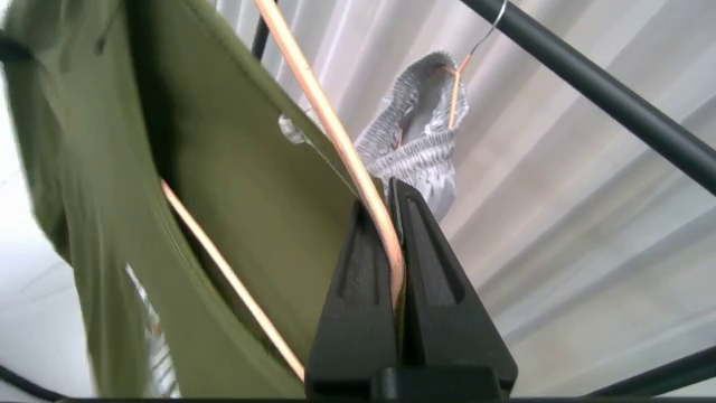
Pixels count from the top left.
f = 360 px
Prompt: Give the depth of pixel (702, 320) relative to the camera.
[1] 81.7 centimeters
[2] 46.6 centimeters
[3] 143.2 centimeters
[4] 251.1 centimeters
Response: 1

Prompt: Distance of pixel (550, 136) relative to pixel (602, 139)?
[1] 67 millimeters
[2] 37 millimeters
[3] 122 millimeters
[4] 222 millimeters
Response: 3

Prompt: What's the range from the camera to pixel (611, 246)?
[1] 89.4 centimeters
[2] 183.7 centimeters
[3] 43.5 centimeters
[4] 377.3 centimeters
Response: 1

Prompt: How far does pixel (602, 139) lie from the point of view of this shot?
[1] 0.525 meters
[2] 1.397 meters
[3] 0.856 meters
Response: 3

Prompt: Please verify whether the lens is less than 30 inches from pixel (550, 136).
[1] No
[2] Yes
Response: 1

